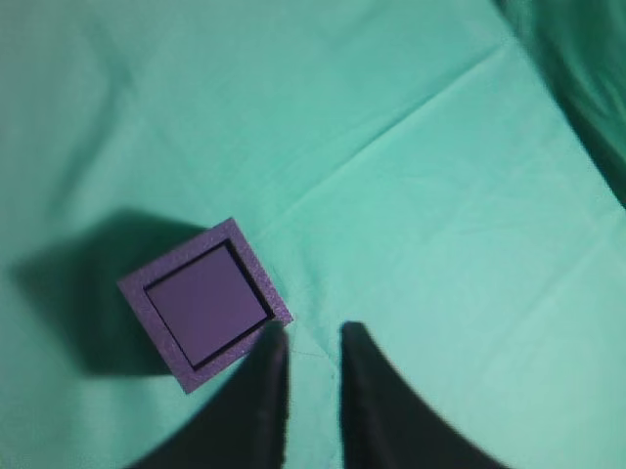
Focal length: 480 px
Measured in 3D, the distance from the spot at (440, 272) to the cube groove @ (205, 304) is 24 cm.
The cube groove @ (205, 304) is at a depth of 32 cm.
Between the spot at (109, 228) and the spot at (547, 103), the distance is 46 cm.
